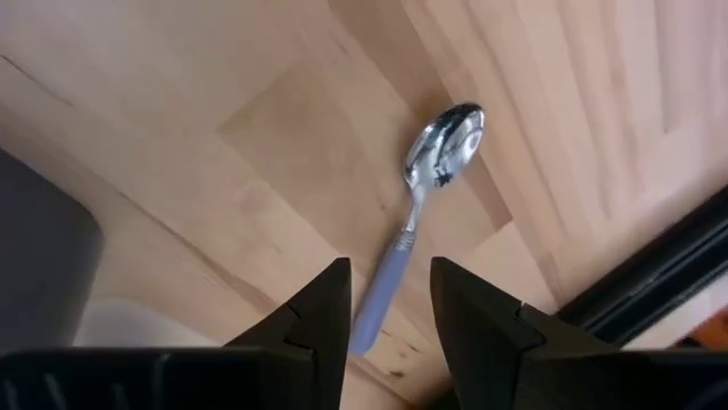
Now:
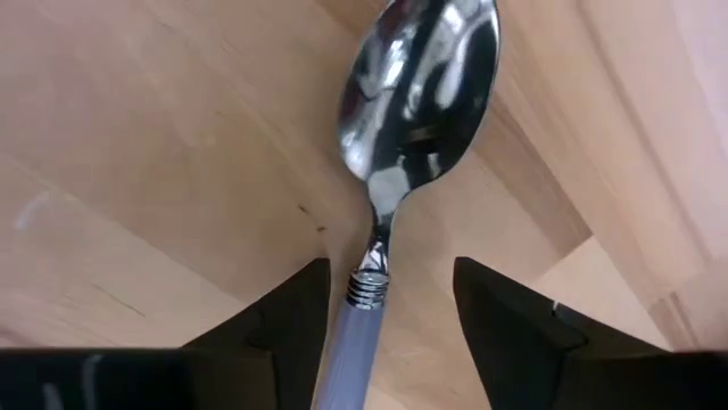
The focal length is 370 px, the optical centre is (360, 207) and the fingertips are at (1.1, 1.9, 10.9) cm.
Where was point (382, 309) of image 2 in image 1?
[409, 252]
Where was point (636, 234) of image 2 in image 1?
[533, 220]
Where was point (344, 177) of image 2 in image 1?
[404, 182]
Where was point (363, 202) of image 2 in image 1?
[409, 199]
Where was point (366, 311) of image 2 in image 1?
[401, 252]
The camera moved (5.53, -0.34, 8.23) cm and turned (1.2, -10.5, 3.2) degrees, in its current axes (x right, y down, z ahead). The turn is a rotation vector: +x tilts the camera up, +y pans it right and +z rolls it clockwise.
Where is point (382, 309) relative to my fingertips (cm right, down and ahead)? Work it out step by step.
Same point in image 1: (409, 252)
Lens distortion: small
Without the rotation = (409, 252) rotated by (-1.2, 10.5, -3.2) degrees = (484, 257)
Parallax in x = 484 − 382 = 102 px
Pixels from centre = 484 − 360 = 124 px
Depth = (focal length × move right − pixels from centre × move ahead) / parallax = (370 × 5.53 − 124 × 8.23) / 102 = (2046.1 − 1020.52) / 102 = 1025.58 / 102 = 10.1 cm
Right of the camera = (x − centre x) × depth / focal length = (382 − 360) × 10.1 / 370 = 0.6 cm
Down from the camera = (y − centre y) × depth / focal length = (309 − 207) × 10.1 / 370 = 2.8 cm
Offset = (right, down, depth) − fingertips = (0.6, 2.8, 10.1) − (1.1, 1.9, 10.9) = (-0.5, 0.9, -0.8) cm
Would closing now pinch that exact spot? yes
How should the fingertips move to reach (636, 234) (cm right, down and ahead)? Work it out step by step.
Same point in image 1: (533, 220)
Lens distortion: small
Without the rotation = (533, 220) rotated by (-1.2, 10.5, -3.2) degrees = (625, 217)
Parallax in y = 217 − 234 = -17 px
Pixels from centre = 217 − 207 = 10 px
Depth = (focal length × move down − pixels from centre × move ahead) / parallax = (370 × (-0.34) − 10 × 8.23) / (-17) = (-125.8 − 82.3) / (-17) = -208.1 / (-17) = 12.2 cm
Right of the camera = (x − centre x) × depth / focal length = (636 − 360) × 12.2 / 370 = 9.1 cm
Down from the camera = (y − centre y) × depth / focal length = (234 − 207) × 12.2 / 370 = 0.9 cm
Offset = (right, down, depth) − fingertips = (9.1, 0.9, 12.2) − (1.1, 1.9, 10.9) = (8.0, -1.0, 1.3) cm
Would closing now pinch that exact spot? no
